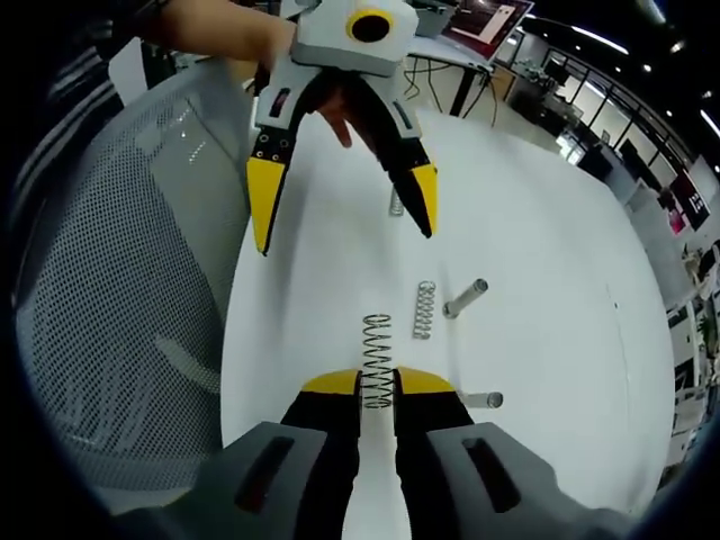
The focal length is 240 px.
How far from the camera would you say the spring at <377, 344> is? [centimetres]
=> 18.9 centimetres
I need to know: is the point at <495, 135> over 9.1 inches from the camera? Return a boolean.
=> True
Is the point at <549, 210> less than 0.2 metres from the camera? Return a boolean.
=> False
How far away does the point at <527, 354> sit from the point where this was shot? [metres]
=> 0.198 metres
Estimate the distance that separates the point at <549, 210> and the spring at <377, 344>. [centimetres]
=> 39.7 centimetres
